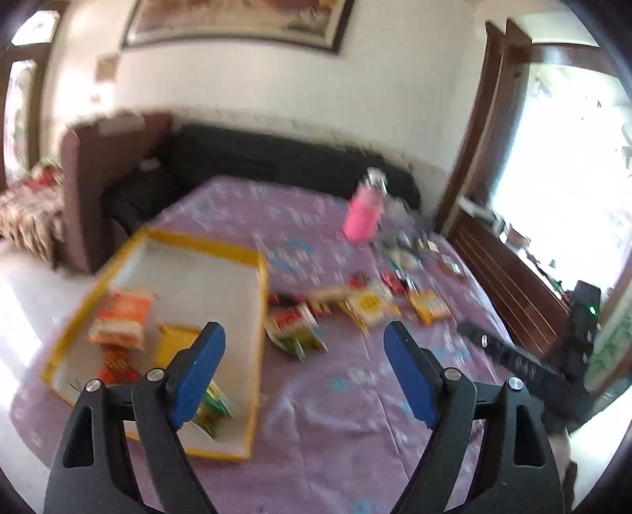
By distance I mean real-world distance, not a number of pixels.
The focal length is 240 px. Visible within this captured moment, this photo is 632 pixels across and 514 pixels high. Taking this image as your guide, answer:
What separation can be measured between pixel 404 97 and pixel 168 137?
1.838 meters

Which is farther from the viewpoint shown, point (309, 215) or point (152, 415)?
point (309, 215)

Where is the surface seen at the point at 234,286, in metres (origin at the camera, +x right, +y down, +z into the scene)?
(-0.111, 0.042, 0.374)

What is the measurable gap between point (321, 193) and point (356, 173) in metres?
0.287

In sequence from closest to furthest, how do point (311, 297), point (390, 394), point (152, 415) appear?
point (152, 415) → point (390, 394) → point (311, 297)

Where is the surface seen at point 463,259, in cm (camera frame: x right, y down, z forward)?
(99.3, 0.2, 128.5)

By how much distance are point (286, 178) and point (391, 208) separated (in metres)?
0.711

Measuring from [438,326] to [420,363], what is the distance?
42.5 centimetres

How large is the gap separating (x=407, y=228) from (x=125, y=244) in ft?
4.688

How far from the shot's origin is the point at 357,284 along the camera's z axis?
46.0 cm

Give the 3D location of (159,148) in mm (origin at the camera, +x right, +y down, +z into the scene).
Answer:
(-1070, -822, 1428)

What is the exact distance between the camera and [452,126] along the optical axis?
1590 mm

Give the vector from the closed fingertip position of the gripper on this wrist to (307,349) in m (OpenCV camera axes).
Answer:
(0.004, 0.084, 0.176)

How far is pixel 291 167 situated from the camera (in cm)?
155.4

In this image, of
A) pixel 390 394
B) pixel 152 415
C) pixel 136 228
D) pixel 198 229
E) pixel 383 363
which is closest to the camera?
pixel 152 415

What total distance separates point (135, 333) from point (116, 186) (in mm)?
1347

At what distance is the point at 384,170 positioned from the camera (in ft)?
5.246

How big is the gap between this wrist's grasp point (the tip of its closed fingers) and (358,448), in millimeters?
202

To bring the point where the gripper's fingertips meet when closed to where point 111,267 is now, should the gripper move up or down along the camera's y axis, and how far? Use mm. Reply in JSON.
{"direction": "up", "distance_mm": 24}

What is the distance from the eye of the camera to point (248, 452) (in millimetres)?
157

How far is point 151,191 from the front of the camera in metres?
1.186

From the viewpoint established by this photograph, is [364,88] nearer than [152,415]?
No

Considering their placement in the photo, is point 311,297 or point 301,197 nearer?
point 311,297

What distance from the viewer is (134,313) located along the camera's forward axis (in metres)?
0.231

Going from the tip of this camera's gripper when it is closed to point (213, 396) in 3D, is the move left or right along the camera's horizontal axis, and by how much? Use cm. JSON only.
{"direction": "left", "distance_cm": 8.5}

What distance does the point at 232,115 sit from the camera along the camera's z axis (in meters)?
1.550

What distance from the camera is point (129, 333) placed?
0.201 metres
